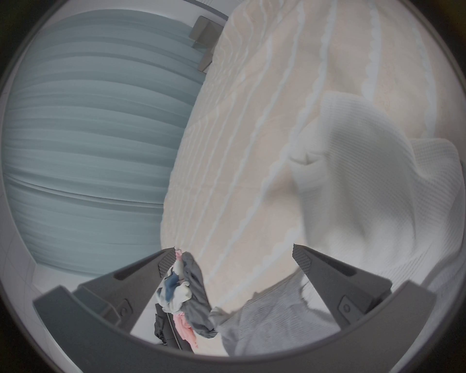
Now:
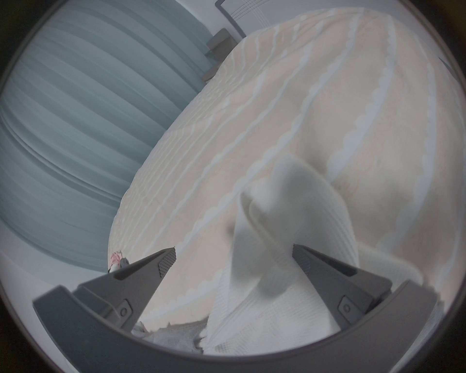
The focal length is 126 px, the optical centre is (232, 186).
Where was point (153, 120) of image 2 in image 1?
[168, 124]
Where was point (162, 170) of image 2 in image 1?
[200, 159]
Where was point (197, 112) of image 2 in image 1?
[213, 96]
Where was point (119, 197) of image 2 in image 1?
[160, 204]
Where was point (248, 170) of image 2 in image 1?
[297, 118]
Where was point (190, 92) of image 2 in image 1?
[193, 85]
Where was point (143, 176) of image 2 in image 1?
[180, 175]
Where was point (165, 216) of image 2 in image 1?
[222, 193]
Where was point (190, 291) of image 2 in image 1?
[275, 246]
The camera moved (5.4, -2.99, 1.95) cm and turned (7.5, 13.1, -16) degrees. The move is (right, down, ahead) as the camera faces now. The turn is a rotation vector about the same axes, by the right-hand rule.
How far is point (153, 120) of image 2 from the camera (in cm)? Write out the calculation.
Same point in image 1: (168, 124)
Lens distortion: too large to triangulate
Estimated depth ≈ 85.9 cm
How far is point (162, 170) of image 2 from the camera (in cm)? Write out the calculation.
Same point in image 1: (200, 159)
Lens distortion: too large to triangulate
Estimated depth ≈ 40.7 cm
